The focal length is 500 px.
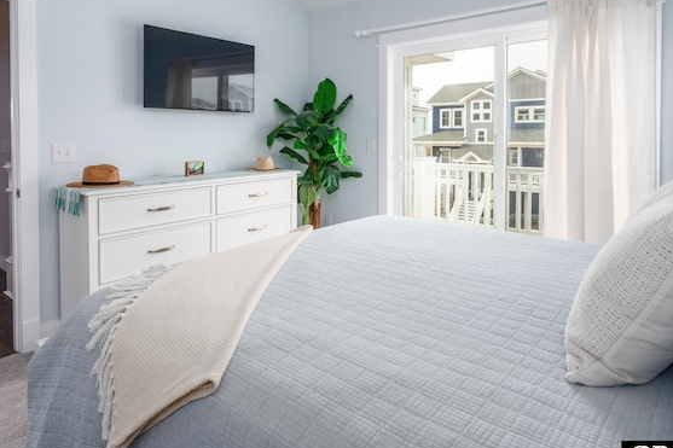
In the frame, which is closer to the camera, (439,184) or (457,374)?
(457,374)

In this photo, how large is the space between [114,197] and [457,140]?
2455 millimetres

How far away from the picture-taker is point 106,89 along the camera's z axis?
306 centimetres

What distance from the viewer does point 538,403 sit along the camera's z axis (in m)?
0.85

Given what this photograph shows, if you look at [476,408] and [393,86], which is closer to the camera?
[476,408]

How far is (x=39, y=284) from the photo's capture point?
2839 mm

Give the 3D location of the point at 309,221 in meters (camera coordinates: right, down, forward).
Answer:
(-0.23, -0.02, 4.33)

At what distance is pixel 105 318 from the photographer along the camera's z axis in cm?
127

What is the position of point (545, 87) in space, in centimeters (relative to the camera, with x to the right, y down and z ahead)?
(140, -92, 334)

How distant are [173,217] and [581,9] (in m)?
2.79

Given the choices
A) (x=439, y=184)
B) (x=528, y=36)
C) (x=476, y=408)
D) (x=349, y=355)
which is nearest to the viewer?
(x=476, y=408)

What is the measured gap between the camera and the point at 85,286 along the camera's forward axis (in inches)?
107

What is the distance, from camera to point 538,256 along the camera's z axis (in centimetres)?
186

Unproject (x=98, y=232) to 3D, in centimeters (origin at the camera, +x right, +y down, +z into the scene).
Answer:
(-130, 5, 269)

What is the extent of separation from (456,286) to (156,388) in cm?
87

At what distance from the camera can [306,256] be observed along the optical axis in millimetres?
1850

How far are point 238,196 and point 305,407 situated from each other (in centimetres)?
275

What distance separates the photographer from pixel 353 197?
435 centimetres

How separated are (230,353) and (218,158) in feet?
9.63

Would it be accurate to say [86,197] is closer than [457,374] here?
No

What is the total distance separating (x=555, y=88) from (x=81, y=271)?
301cm

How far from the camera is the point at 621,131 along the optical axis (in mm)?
2949

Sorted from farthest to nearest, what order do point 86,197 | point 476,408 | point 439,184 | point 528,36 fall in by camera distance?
point 439,184 > point 528,36 > point 86,197 > point 476,408
